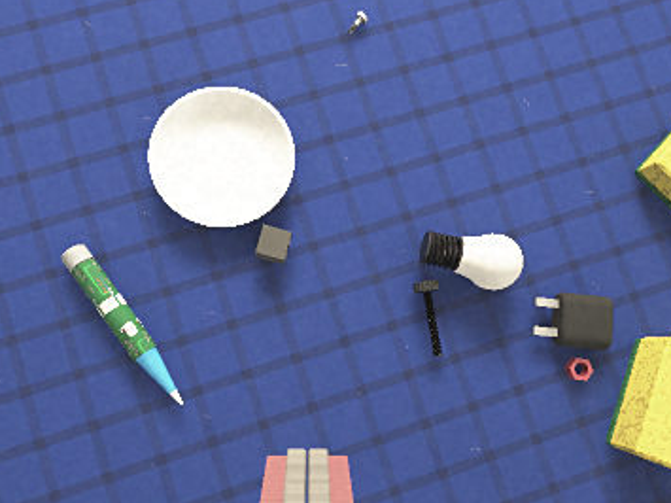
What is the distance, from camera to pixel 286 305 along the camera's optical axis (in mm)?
415

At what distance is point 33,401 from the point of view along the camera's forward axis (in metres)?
0.38

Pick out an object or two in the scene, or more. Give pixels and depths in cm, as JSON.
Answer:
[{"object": "marker", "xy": [118, 314], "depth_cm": 38.3}, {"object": "bolt", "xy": [430, 311], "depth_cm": 41.3}, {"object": "nut", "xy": [584, 369], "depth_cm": 42.7}, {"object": "bowl", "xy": [222, 156], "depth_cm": 42.4}, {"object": "charger", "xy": [579, 320], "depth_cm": 41.6}, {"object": "cube", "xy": [273, 244], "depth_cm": 39.9}]

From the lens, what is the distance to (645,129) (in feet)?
1.54

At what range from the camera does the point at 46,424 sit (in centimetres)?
38.3

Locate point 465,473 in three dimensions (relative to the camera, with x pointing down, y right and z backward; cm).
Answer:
(16.6, 9.7, -40.8)

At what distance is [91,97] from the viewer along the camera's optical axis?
42.5 centimetres

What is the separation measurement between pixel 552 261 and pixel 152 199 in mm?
315

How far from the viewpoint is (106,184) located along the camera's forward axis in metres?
0.41

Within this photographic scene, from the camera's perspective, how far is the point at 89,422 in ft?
1.27

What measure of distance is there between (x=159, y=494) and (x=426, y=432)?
0.652ft

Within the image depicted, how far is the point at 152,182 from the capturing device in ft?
1.38

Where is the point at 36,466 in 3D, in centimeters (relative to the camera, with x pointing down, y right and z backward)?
(15.2, -21.1, -37.7)

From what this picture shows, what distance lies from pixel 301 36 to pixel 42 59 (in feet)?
0.66
